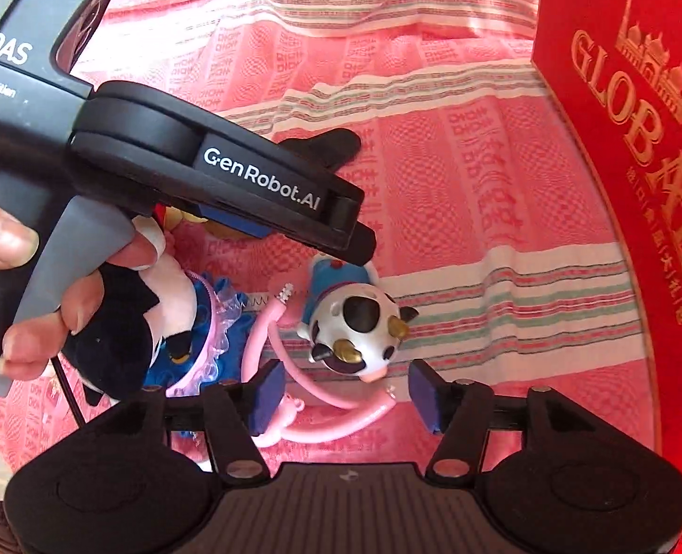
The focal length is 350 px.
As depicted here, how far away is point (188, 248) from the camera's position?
0.952 ft

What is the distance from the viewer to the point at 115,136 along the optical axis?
0.06m

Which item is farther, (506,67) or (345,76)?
(345,76)

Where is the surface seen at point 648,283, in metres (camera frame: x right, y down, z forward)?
(0.177, 0.003, 0.145)

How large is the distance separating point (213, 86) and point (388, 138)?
284 mm

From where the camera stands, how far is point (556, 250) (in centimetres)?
19.4

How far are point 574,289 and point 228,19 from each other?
0.56 metres

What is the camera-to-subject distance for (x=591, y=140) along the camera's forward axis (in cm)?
19.6

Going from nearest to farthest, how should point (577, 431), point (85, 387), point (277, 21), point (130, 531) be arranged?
point (130, 531) → point (577, 431) → point (85, 387) → point (277, 21)

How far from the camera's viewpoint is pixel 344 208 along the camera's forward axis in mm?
97

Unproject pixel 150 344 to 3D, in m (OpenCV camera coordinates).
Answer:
(-0.103, 0.036, 0.169)

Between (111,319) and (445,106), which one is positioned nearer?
(111,319)

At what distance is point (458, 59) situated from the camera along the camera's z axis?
329mm

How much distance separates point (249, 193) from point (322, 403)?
0.478ft

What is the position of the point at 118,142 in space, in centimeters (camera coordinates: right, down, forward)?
(-4.9, -3.0, 6.3)

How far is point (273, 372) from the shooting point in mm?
117

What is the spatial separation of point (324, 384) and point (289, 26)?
0.50m

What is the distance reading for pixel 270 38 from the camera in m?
0.40

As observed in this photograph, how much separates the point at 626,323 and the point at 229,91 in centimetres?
49.1

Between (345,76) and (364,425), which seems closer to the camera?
(364,425)

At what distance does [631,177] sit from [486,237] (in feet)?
0.35

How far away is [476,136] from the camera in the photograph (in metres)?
0.26

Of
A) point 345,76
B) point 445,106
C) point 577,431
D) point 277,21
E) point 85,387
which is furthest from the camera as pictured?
point 277,21
